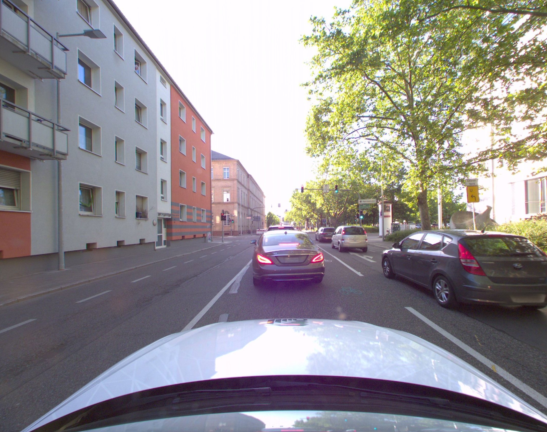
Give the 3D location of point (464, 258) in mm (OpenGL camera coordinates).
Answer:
(3285, -725, -4087)

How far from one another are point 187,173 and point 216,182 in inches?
944

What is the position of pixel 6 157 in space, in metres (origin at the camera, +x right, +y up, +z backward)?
(-8.10, 1.75, -7.97)

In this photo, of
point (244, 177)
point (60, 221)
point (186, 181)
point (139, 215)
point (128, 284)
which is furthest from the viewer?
point (244, 177)

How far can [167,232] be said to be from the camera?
1867cm

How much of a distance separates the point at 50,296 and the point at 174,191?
45.0 ft

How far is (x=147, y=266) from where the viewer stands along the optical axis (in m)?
10.9

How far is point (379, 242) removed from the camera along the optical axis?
2042 centimetres

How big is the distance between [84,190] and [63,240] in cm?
318

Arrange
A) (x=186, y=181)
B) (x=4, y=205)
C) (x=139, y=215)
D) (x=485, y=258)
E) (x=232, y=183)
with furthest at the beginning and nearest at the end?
1. (x=232, y=183)
2. (x=186, y=181)
3. (x=139, y=215)
4. (x=4, y=205)
5. (x=485, y=258)

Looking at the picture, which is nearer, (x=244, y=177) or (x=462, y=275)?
(x=462, y=275)

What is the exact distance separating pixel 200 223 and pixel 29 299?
18600 millimetres

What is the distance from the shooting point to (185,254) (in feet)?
49.3

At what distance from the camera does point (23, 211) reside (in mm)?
8310

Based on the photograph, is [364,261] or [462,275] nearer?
[462,275]

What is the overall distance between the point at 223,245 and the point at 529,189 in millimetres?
28249

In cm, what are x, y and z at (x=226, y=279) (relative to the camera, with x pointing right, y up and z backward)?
(-140, -189, -741)

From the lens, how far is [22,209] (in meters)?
8.62

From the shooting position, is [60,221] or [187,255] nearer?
[60,221]

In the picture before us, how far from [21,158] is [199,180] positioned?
16.5 metres

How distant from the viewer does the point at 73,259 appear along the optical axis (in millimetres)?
10367

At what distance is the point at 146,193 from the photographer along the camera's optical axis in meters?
15.5

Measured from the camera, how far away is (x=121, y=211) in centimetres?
1339
